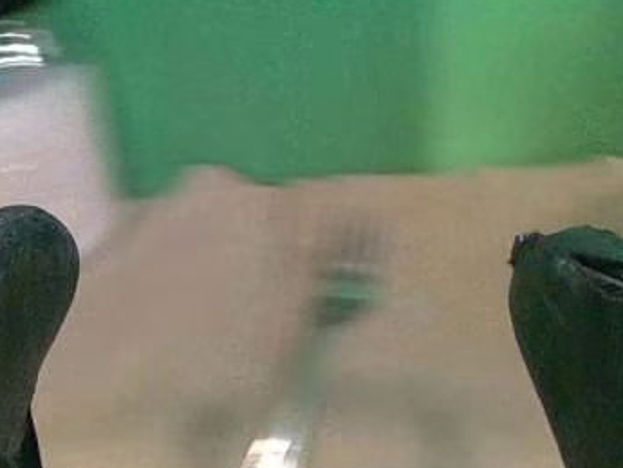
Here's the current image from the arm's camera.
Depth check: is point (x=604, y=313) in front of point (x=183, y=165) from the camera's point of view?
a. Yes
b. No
a
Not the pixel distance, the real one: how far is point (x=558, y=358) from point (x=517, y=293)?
1.3 centimeters
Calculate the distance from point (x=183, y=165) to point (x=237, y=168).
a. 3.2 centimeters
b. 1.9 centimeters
a
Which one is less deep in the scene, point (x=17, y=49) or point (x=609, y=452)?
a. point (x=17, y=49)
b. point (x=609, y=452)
b
